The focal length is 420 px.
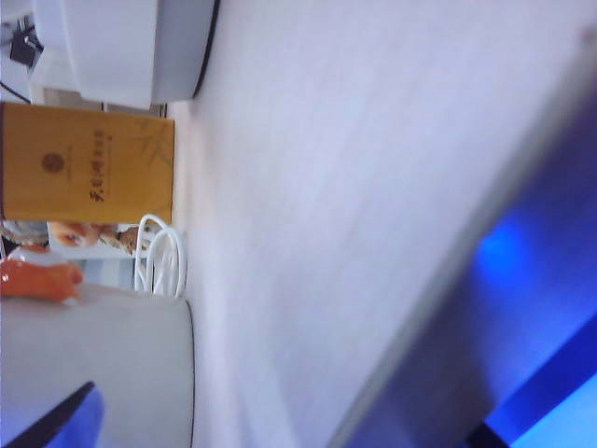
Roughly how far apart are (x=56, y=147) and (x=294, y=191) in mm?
293

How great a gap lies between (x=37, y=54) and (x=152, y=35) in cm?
43.3

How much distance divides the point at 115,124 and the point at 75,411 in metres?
0.276

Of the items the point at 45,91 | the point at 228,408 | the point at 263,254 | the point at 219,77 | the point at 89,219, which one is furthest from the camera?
the point at 45,91

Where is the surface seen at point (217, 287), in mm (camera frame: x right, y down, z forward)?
(-28, 22, 140)

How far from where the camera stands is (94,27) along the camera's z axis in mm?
148

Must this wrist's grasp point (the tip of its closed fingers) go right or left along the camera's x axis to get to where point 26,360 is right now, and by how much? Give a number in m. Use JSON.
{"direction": "left", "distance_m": 0.091}

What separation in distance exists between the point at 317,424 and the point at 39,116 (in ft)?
1.051

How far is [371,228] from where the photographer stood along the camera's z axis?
5.0 centimetres

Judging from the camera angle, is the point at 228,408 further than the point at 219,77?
No

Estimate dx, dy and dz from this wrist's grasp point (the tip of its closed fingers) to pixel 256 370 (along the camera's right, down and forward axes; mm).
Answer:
(-2, -5, -2)

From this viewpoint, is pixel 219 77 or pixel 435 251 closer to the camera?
pixel 435 251

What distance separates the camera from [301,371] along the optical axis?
6.8 cm

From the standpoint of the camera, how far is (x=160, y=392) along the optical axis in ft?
0.570

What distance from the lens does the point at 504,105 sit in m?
0.032

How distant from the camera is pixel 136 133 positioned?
0.323 m

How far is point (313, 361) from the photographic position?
64 millimetres

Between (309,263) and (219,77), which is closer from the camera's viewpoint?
(309,263)

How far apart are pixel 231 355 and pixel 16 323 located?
0.323 ft

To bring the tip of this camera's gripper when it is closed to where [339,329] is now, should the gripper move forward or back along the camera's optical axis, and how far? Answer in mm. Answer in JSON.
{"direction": "back", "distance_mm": 39}

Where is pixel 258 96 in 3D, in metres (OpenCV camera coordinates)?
(-0.011, -0.030, 0.100)

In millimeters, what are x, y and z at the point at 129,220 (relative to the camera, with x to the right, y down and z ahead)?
(-138, -2, 337)

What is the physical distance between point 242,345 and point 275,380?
0.092 feet

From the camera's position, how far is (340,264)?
0.186 feet

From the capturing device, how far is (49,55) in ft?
1.421

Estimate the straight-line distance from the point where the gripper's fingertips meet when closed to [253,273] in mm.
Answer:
26

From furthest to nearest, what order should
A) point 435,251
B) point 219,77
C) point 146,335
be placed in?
point 146,335
point 219,77
point 435,251
